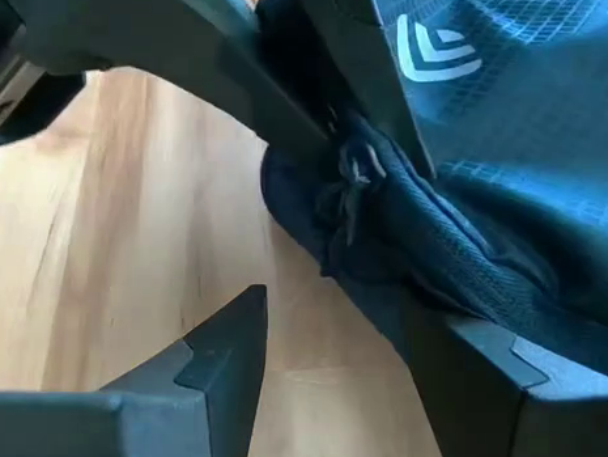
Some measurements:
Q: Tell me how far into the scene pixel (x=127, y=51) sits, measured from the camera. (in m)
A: 0.082
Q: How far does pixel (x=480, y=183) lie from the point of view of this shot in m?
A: 0.103
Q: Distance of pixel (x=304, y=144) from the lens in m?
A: 0.093
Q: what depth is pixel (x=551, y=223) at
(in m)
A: 0.096
